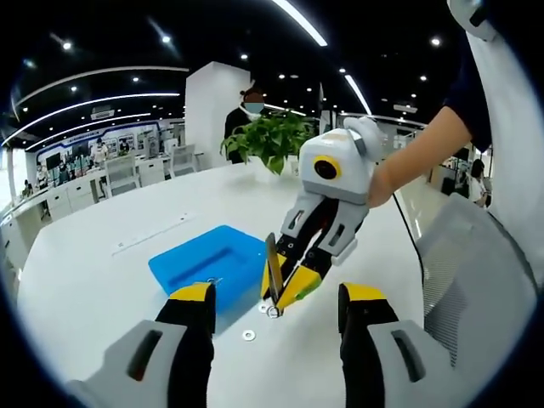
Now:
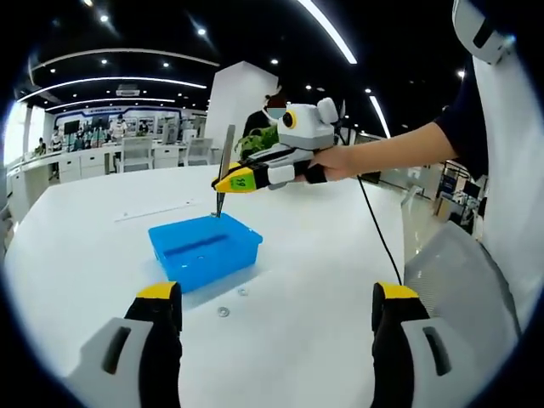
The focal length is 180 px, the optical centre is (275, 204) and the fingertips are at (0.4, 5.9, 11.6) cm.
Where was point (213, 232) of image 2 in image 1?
[216, 248]
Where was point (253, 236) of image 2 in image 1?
[257, 244]
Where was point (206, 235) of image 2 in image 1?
[210, 253]
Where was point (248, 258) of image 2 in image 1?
[259, 270]
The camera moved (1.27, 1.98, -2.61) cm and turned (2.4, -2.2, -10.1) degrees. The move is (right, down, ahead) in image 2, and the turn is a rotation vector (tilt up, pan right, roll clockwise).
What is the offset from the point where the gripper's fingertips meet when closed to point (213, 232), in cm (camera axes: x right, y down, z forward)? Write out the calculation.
Match in image 1: (216, 248)
Lens distortion: small
With the camera's turn undone = (216, 248) rotated by (-2.4, 2.2, 10.1) degrees = (216, 245)
Disparity in y = 245 - 232 = 13 px
Pixels from centre = 245 - 204 = 41 px
Depth = (focal length × move down - pixels from centre × move ahead) / disparity = (180 × 1.98 - 41 × (-2.61)) / 13 = (356.4 - (-107.01)) / 13 = 463.41 / 13 = 35.6 cm
Right of the camera ≈ -12.9 cm
Down from the camera ≈ 5.8 cm
From the fingertips = (right, down, depth) - fingertips = (-12.9, 5.8, 35.6) - (0.4, 5.9, 11.6) = (-13.3, -0.1, 24.0) cm
Between the fingers? no
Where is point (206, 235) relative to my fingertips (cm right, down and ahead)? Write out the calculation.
Match in image 1: (210, 253)
Lens distortion: small
With the camera's turn undone = (210, 253) rotated by (-2.4, 2.2, 10.1) degrees = (209, 249)
Disparity in y = 249 - 235 = 14 px
Pixels from centre = 249 - 204 = 45 px
Depth = (focal length × move down - pixels from centre × move ahead) / disparity = (180 × 1.98 - 45 × (-2.61)) / 14 = (356.4 - (-117.45)) / 14 = 473.85 / 14 = 33.8 cm
Right of the camera ≈ -13.7 cm
Down from the camera ≈ 6.3 cm
From the fingertips = (right, down, depth) - fingertips = (-13.7, 6.3, 33.8) - (0.4, 5.9, 11.6) = (-14.1, 0.4, 22.2) cm
Between the fingers? no
